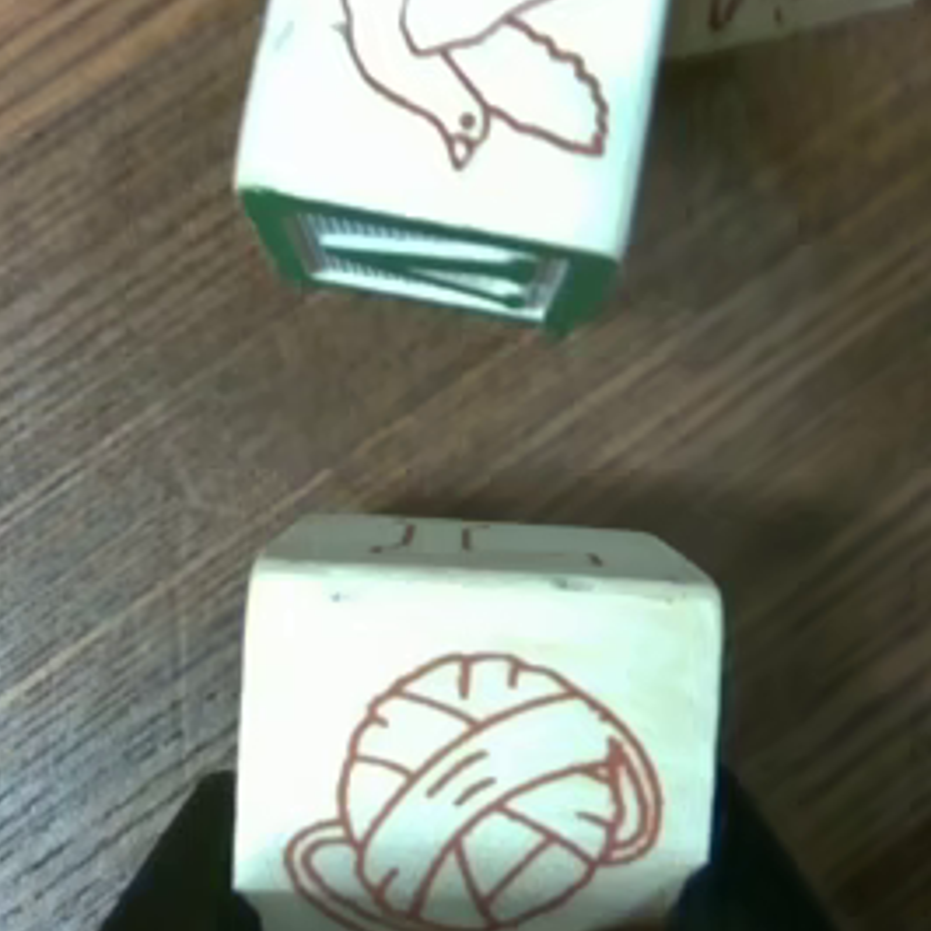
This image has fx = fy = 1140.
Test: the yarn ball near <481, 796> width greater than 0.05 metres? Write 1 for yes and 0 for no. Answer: 0
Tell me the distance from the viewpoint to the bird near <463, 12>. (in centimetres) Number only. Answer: 8.3
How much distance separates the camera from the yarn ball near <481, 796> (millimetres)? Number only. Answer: 75
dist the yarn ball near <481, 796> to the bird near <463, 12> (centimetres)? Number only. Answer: 5.6
